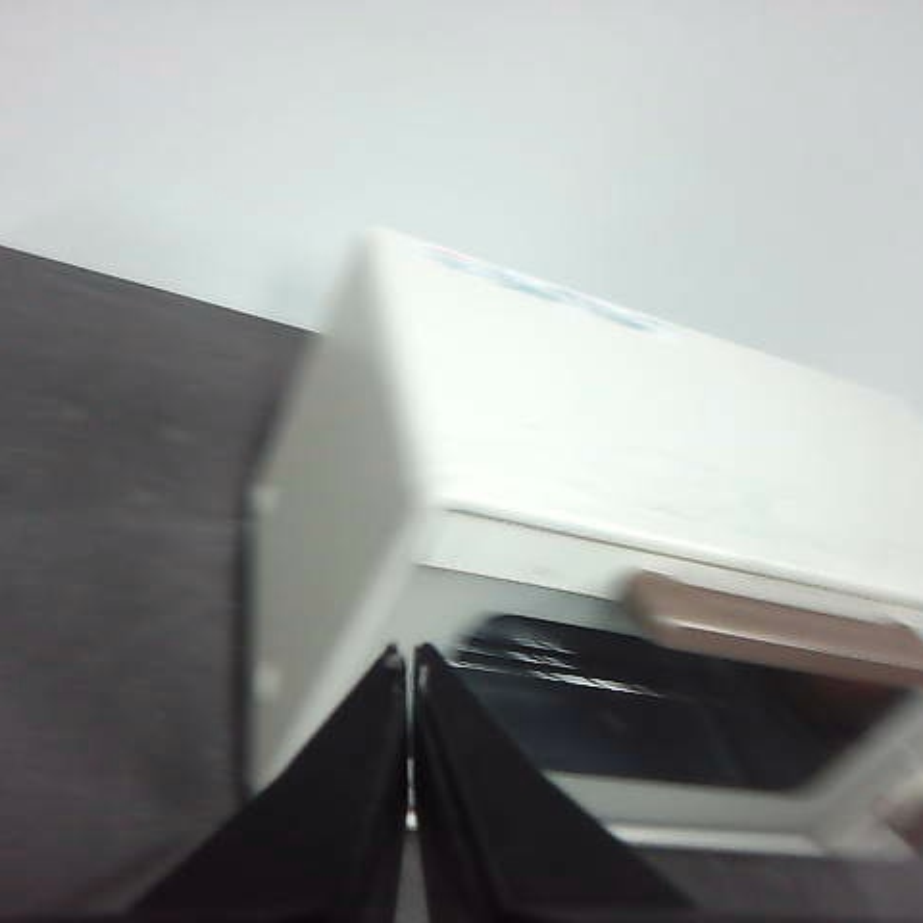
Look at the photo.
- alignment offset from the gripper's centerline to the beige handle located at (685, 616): 8.7 cm right / 7.3 cm down
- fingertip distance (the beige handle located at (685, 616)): 18.0 cm
